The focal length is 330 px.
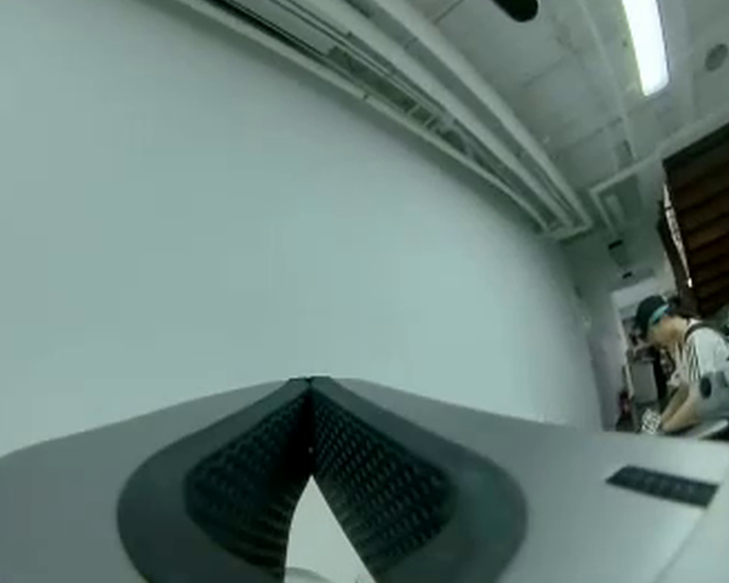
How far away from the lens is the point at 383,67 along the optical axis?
4.534ft

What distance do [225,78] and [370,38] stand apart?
2.056 feet

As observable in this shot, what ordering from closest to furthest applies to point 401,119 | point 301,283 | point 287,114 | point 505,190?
point 301,283
point 287,114
point 401,119
point 505,190

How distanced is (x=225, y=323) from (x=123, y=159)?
1.608 ft

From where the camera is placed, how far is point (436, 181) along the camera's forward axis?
6.272 feet

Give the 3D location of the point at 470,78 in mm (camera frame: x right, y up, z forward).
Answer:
(544, 980, 1395)

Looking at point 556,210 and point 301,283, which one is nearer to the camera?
point 301,283

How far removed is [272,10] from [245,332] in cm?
125.7

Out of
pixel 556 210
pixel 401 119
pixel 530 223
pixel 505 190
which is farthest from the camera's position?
pixel 530 223

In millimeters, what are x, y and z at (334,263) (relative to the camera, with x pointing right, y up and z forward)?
(-97, 90, 1108)

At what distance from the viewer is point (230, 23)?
2.978ft

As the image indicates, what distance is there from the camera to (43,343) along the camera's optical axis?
0.476 meters

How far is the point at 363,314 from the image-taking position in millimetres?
1148

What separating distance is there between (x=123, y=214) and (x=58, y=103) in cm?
35.2

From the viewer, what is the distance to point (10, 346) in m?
0.426

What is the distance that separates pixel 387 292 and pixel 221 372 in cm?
70.1

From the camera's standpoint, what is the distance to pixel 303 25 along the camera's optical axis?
1110 millimetres

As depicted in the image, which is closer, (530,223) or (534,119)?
(534,119)

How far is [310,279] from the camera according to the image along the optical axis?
101.5 centimetres

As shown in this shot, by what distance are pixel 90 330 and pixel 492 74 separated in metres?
2.352

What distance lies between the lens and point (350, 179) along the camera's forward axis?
4.265 feet

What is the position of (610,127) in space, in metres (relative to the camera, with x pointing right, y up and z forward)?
(2.073, 1.203, 2.308)

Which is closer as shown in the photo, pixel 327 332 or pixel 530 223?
pixel 327 332
